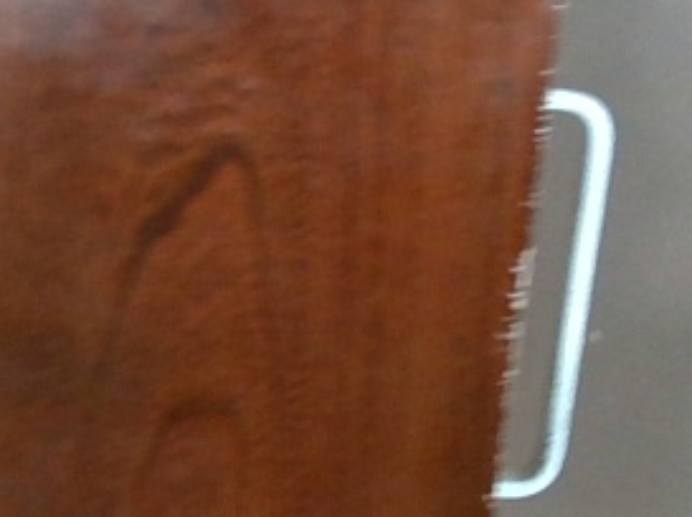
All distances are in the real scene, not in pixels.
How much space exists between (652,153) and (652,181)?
0.050 feet

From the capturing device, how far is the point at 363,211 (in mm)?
320

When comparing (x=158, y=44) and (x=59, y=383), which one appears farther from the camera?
(x=59, y=383)

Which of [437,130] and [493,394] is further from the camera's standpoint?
[493,394]

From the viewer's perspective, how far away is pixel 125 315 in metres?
0.329

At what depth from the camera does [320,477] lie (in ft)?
1.127

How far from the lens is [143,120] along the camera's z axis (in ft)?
1.027

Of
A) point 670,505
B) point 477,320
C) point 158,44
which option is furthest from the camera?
point 670,505

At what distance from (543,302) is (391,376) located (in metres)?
0.232

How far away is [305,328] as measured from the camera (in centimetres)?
33.0

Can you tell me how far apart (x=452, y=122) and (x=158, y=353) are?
0.125 m

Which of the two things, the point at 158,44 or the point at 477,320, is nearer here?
the point at 158,44

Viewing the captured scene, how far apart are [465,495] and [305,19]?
0.562 ft

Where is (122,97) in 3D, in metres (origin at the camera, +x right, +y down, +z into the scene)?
(-0.071, -0.051, 0.311)

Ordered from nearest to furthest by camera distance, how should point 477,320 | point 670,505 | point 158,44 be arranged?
point 158,44
point 477,320
point 670,505

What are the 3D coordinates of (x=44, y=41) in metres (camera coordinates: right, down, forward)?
(-0.095, -0.068, 0.307)

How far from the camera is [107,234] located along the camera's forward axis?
323mm

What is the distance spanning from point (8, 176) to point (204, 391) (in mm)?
96

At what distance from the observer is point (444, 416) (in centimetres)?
33.8

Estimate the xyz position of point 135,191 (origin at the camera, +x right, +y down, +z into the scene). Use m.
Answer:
(-0.068, -0.022, 0.319)

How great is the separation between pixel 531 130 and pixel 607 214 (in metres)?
0.235

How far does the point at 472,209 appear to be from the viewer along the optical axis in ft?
1.049

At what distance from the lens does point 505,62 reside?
30.8cm
